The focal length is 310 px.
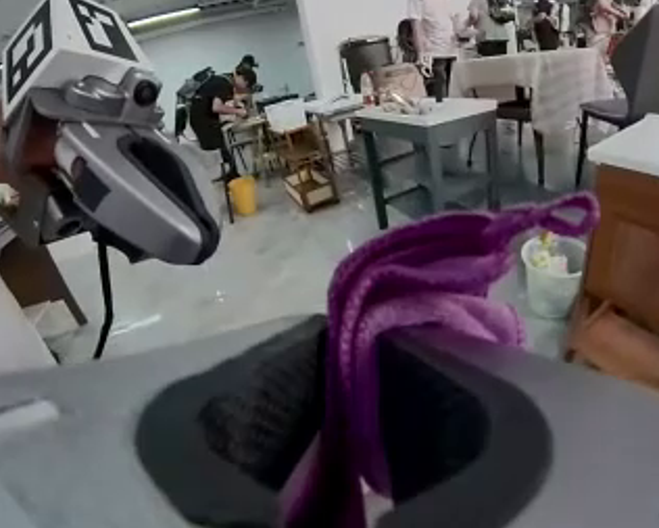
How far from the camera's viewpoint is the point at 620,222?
0.579 metres

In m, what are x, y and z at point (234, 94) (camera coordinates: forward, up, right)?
(2.920, 1.715, -1.043)

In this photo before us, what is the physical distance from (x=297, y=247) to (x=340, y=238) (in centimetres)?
30.5

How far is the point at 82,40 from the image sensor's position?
115 millimetres

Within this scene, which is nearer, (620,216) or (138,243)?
(138,243)

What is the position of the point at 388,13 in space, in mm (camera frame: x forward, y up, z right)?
(2861, 2892, 688)

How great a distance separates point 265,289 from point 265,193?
1653 millimetres

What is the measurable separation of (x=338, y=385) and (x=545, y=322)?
4.645 ft

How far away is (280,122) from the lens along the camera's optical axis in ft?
7.459

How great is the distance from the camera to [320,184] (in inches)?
102.66

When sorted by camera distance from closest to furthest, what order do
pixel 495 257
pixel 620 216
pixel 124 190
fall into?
pixel 495 257 → pixel 124 190 → pixel 620 216

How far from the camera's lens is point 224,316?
1.724 meters

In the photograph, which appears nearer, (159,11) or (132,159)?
(132,159)

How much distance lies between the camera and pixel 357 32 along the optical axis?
281.9cm

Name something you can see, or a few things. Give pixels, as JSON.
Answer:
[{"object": "cloth", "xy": [401, 299]}]

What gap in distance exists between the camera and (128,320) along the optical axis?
1.834 meters

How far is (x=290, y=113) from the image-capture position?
225.8cm

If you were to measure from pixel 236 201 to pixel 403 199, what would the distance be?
154.7 cm
